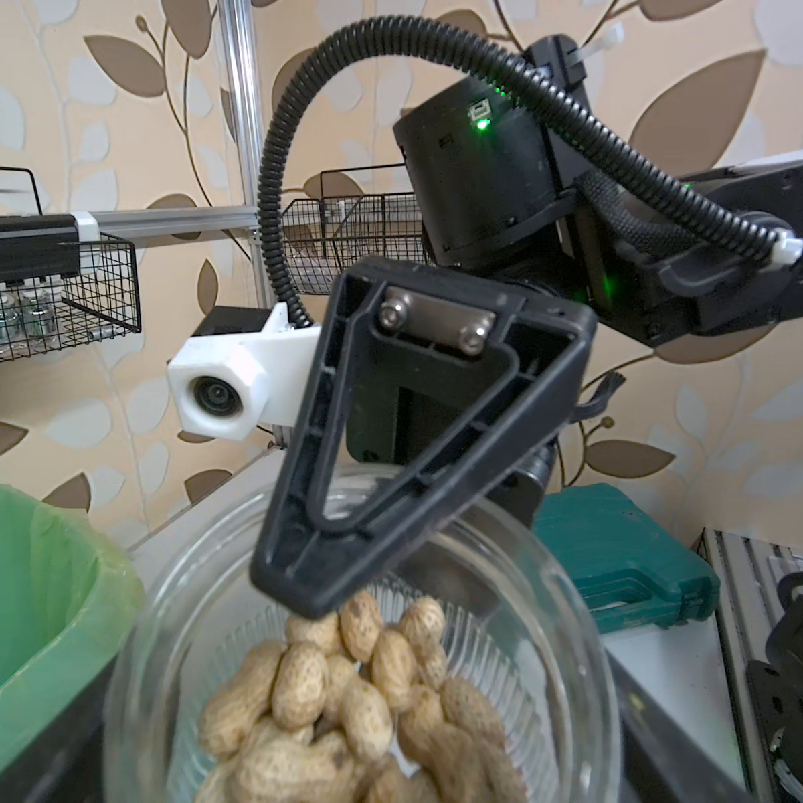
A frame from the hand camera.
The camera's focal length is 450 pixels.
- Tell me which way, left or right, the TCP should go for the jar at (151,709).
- left
